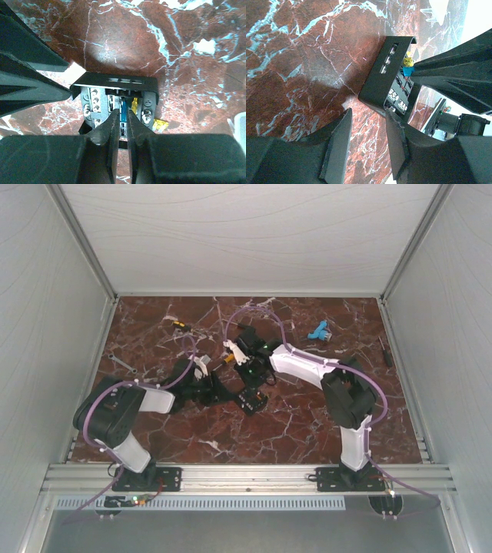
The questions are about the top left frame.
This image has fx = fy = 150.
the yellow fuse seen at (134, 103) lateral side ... right
